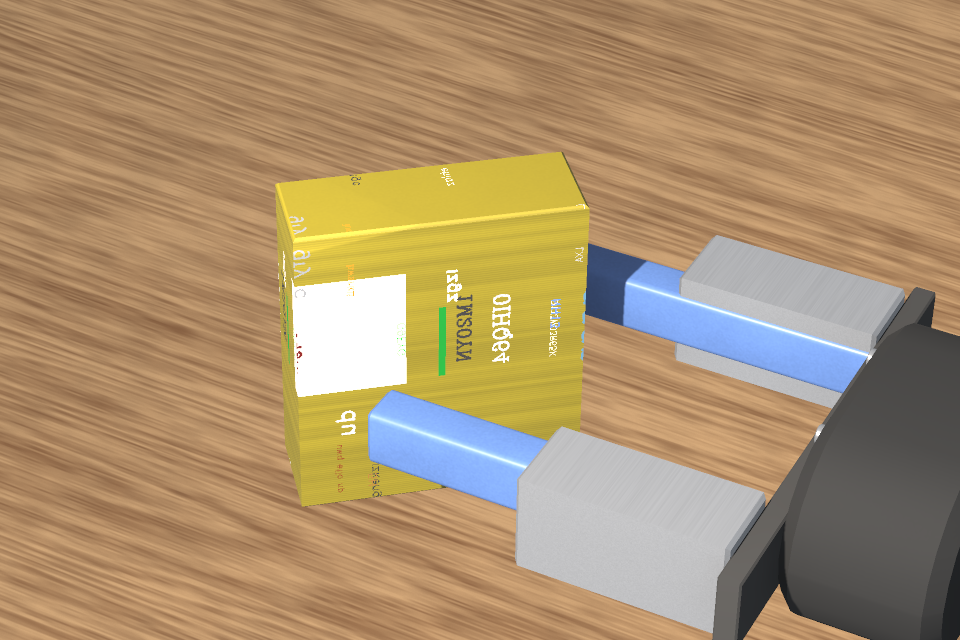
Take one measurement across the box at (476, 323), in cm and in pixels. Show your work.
True span: about 7.8 cm
Edge pixels: (281, 345), (584, 312)
Span in pixels = sqrt((584 - 281)^2 + (345 - 312)^2) = 305 px
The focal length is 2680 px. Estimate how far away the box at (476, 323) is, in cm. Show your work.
Depth = focal length * true span / span in pixels = 2680 * 7.8 / 305 = 68.5 cm
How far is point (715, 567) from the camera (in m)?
0.609
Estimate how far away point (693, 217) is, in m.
2.188
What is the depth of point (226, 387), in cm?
209.3
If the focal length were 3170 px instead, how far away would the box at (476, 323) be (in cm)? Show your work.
Depth = focal length * true span / span in pixels = 3170 * 7.8 / 305 = 81.1 cm
